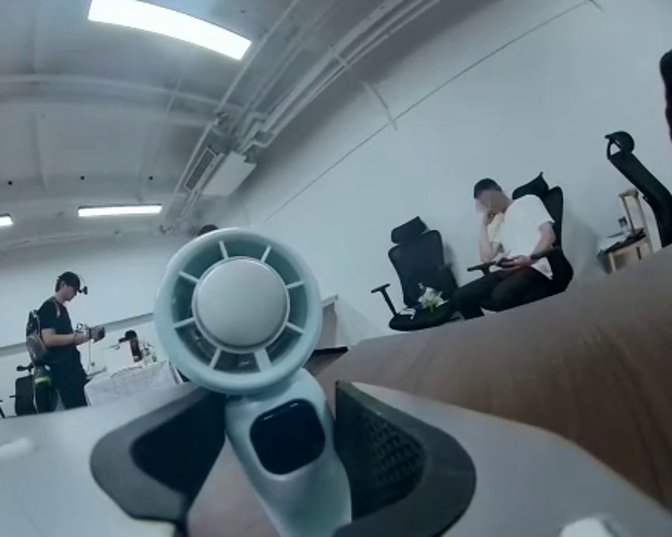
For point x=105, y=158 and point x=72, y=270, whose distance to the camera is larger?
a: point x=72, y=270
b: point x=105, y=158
a: point x=72, y=270
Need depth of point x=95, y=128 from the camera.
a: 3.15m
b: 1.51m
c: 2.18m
b: 1.51m
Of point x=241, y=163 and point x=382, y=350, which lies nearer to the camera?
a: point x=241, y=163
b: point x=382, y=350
b: point x=382, y=350
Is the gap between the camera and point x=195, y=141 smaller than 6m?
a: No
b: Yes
b: Yes
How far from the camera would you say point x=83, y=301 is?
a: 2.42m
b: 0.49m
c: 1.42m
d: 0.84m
a: 2.42m
